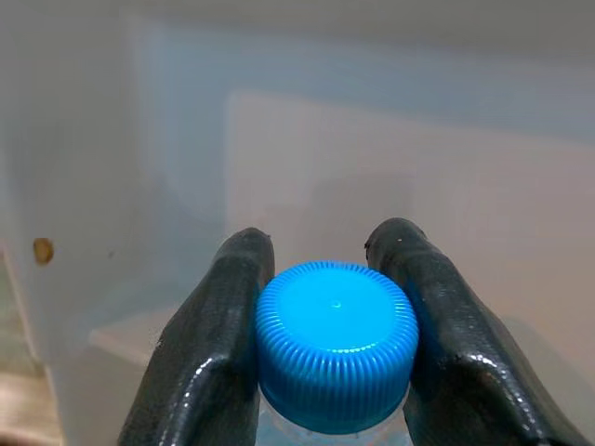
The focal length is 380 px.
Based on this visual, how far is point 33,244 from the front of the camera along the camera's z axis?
0.195 meters

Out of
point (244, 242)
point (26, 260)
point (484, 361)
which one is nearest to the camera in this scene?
point (484, 361)

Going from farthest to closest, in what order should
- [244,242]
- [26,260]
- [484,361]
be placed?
1. [26,260]
2. [244,242]
3. [484,361]

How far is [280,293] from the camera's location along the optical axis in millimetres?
70

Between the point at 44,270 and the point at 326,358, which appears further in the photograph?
the point at 44,270

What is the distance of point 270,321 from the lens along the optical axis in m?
0.065

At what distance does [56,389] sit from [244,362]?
0.243 metres

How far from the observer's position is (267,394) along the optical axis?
6.5 cm

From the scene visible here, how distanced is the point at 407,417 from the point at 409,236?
0.120 feet

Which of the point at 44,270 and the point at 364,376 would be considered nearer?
the point at 364,376

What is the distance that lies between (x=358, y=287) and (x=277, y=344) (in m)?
0.019

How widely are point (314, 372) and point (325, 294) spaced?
0.58 inches

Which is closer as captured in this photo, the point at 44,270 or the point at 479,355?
the point at 479,355

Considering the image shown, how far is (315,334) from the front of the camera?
62 millimetres

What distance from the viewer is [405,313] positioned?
2.59 inches

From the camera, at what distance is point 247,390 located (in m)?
0.062

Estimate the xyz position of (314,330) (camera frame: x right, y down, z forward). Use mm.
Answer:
(3, 18, 63)

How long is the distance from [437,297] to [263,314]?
0.100 ft

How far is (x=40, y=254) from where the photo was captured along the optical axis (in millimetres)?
199

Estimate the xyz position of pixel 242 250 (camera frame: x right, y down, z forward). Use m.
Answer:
(-0.012, 0.007, 0.080)

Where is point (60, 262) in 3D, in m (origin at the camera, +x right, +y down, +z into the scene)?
(-0.129, 0.023, 0.205)

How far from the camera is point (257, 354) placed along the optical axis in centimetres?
6.4

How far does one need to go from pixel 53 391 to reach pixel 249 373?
24.5cm
